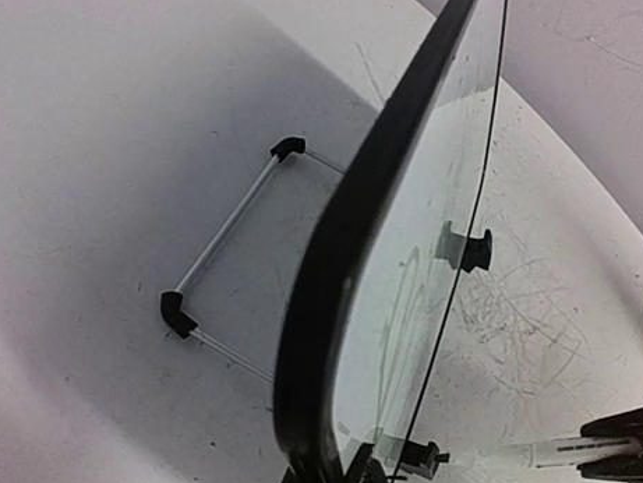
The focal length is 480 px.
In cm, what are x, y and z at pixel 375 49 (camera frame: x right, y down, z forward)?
(5.4, -19.3, 44.9)

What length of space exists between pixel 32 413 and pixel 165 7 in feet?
1.077

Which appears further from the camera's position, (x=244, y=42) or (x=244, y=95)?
(x=244, y=42)

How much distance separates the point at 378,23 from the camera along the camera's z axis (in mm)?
479

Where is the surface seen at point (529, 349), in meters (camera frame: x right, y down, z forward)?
(0.160, 0.084, 0.337)

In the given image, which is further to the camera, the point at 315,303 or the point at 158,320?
the point at 158,320

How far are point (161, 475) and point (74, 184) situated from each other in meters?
0.168

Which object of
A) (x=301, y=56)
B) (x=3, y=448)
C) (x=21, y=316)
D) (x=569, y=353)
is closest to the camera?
(x=3, y=448)

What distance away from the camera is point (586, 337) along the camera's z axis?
1.225 ft

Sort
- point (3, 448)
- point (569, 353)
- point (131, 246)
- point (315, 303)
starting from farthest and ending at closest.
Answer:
point (569, 353) > point (131, 246) > point (3, 448) > point (315, 303)

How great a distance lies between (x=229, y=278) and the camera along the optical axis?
267 mm

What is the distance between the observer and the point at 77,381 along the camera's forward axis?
0.205 meters

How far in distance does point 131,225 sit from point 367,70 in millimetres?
271

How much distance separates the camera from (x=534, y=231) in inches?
16.22

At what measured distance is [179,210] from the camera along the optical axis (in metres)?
0.275

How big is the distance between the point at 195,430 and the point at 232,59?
276 mm

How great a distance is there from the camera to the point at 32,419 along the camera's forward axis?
0.186m

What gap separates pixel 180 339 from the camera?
238mm

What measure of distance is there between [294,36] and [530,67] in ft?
1.058

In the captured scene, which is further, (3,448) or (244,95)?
(244,95)

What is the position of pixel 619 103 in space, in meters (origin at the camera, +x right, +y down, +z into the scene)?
(0.364, -0.167, 0.485)

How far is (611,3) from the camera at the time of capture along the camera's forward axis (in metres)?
0.428

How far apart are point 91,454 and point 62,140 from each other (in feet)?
0.606
